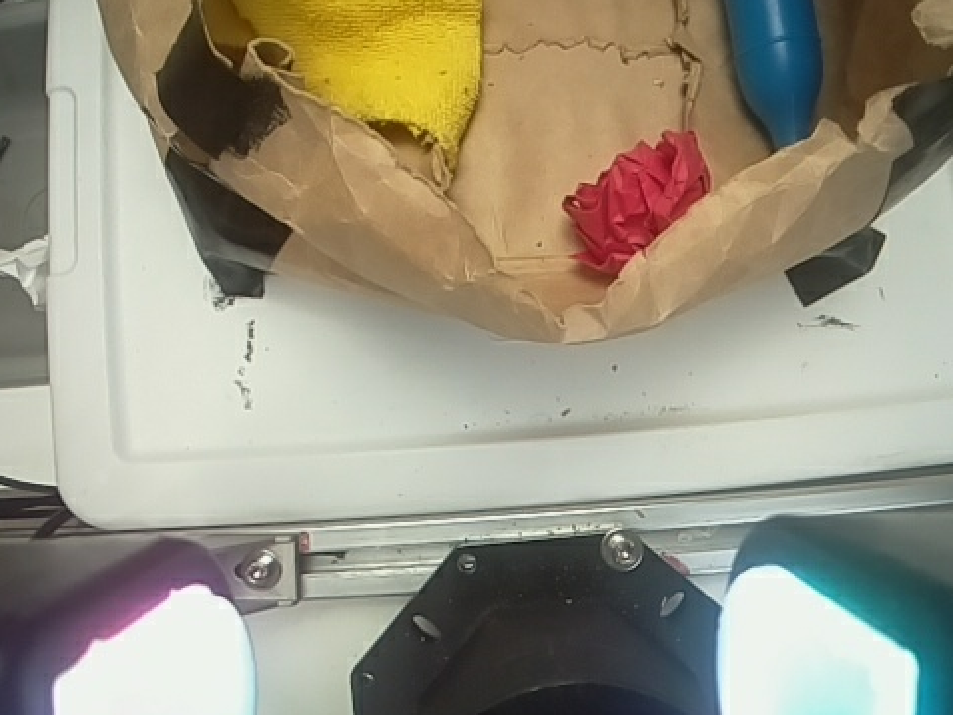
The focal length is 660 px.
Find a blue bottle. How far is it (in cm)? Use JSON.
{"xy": [776, 40], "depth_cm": 23.7}
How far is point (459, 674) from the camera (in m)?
0.21
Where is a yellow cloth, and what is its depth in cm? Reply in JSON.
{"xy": [377, 14], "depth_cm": 24.9}
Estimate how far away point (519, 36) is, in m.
0.27
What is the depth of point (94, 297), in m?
0.26
